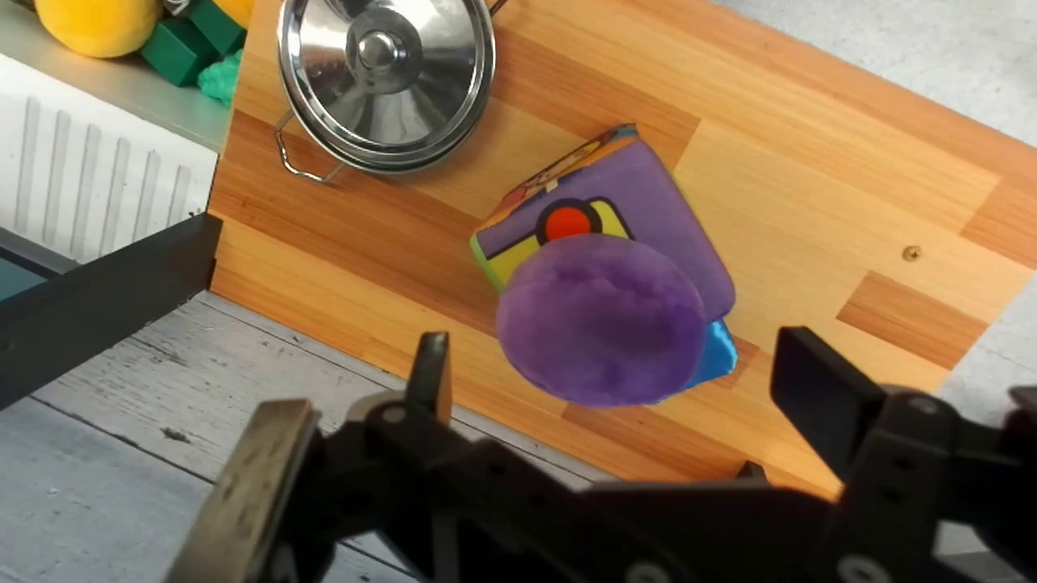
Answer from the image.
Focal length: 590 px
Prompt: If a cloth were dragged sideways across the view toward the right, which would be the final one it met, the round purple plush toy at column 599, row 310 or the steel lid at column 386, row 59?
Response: The round purple plush toy.

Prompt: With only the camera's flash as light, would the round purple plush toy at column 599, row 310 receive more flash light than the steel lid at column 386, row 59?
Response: Yes.

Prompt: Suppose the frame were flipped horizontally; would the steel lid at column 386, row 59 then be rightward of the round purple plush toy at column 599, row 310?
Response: Yes.

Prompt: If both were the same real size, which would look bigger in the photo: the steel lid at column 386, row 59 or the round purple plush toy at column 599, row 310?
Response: The round purple plush toy.

